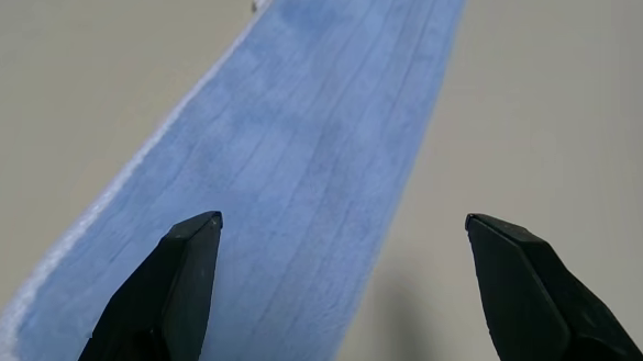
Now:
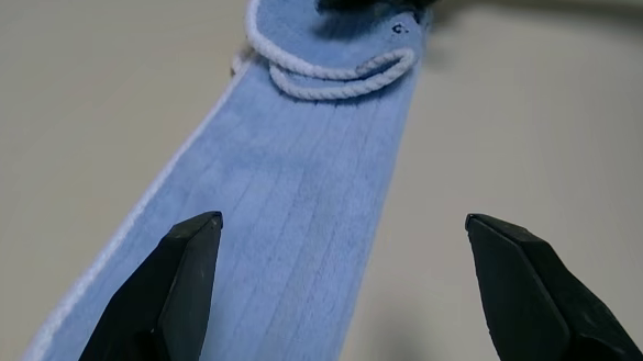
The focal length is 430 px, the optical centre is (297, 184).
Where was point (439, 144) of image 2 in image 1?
[473, 114]
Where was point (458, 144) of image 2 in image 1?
[494, 116]
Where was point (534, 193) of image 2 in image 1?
[568, 184]
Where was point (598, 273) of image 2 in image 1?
[621, 283]
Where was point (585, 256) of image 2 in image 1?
[610, 262]
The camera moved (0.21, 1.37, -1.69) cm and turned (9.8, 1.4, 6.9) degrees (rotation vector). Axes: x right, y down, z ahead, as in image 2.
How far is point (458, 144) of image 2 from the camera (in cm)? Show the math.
Match in image 1: (494, 116)
Lens distortion: small
With the camera's turn undone = (494, 116) rotated by (-9.8, -1.4, -6.9) degrees = (473, 168)
Shift in y = 168 - 144 = 24 px
Pixels from centre = 168 - 184 = -16 px
Depth = (focal length * move down - pixels from centre * move ahead) / shift = (430 * 1.37 - (-16) * (-1.69)) / 24 = (589.1 - 27.04) / 24 = 562.06 / 24 = 23.4 cm
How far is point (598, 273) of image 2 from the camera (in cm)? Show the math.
Match in image 1: (621, 283)
Lens distortion: too large to triangulate
Depth by eye: about 18.0 cm
